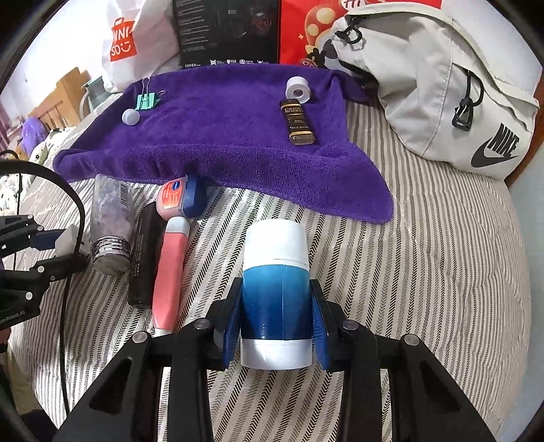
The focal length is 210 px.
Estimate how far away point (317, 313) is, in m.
0.089
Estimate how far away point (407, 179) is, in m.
0.173
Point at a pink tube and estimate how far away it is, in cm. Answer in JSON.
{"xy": [167, 289], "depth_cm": 11.2}
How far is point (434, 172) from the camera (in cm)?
18.2
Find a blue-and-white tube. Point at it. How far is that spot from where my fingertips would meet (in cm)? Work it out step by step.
Where the fingertips would meet: pixel (277, 289), depth ≈ 12.9 cm
Blue-and-white tube: pixel (276, 303), depth ≈ 9.1 cm
Forward = object depth − fingertip depth = 9.1 − 12.9 = -3.8 cm
Right of the fingertips ≈ -0.1 cm
Down from the fingertips ≈ -0.4 cm
Straight-line distance = √(forward² + right² + down²) = √((-3.8)² + (-0.1)² + (-0.4)²) = 3.8 cm
